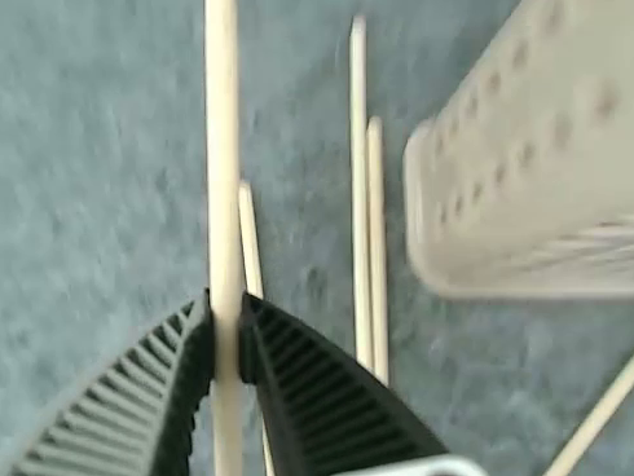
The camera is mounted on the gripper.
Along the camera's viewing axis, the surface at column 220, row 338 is 12.6 cm out.
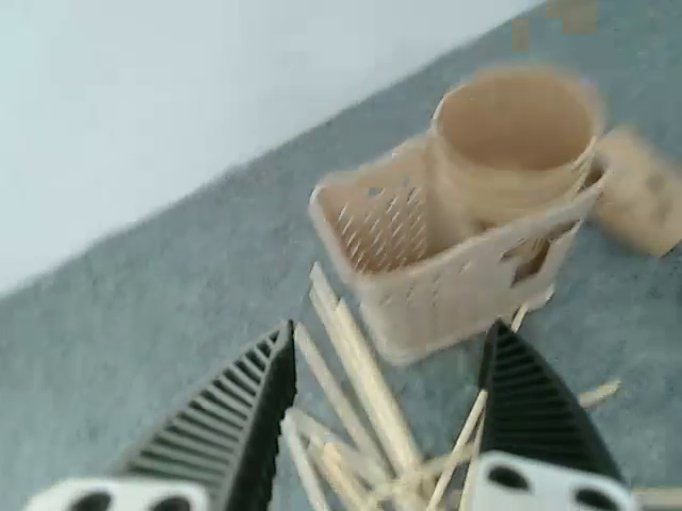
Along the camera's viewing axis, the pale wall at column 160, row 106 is 43.8 cm out.
